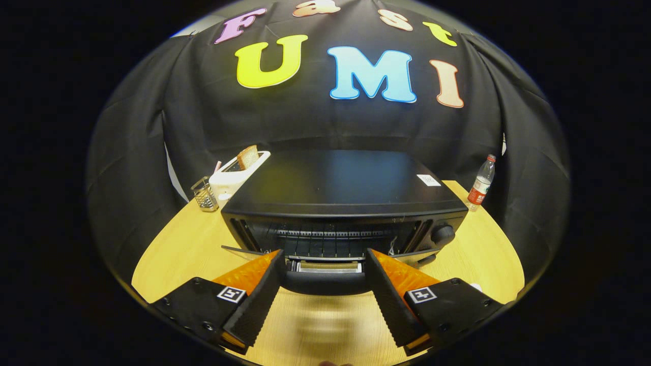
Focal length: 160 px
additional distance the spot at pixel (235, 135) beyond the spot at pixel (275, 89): 8.0 cm
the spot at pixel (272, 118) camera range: 55.4 cm
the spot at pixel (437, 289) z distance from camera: 5.5 cm
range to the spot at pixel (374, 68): 45.1 cm
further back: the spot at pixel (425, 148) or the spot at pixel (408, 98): the spot at pixel (425, 148)
